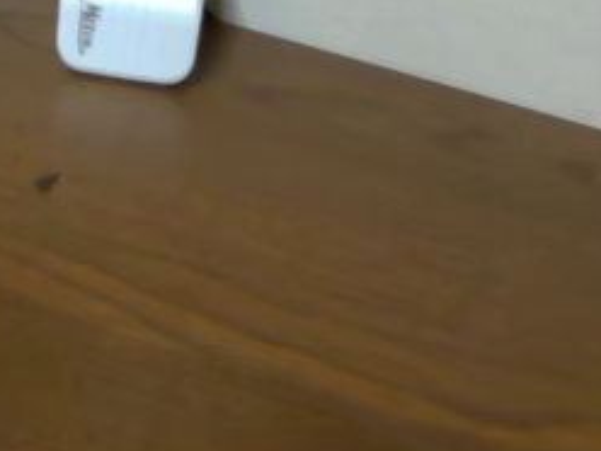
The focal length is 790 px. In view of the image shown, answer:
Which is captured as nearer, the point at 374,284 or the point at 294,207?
the point at 374,284

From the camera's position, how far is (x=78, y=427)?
29.4cm

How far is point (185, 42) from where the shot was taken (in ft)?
1.618

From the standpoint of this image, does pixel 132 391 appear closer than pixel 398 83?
Yes

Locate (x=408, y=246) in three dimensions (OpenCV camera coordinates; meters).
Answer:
(0.058, 0.010, 0.426)

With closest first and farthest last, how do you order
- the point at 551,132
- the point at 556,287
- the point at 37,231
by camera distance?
the point at 37,231 < the point at 556,287 < the point at 551,132

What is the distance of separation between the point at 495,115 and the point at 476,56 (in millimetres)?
49

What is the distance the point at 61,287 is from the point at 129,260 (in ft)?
0.117

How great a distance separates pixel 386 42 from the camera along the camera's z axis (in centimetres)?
60.1

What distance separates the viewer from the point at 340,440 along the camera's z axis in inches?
12.34

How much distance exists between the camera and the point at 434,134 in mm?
535

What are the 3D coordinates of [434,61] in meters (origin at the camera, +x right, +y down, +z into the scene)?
(0.104, -0.127, 0.601)

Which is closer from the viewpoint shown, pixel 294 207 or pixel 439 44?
pixel 294 207

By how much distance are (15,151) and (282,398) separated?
206mm

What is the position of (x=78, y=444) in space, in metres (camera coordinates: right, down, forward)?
(-0.079, 0.077, 0.289)

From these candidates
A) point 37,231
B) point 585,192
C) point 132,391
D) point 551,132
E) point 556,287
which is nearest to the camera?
point 132,391

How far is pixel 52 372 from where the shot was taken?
31.2cm

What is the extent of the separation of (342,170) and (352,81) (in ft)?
0.415

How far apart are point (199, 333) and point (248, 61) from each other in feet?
0.915

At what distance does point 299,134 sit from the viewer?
49.7 cm

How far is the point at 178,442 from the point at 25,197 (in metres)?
0.162

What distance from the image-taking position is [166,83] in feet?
1.667

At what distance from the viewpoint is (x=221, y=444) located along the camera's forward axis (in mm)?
301
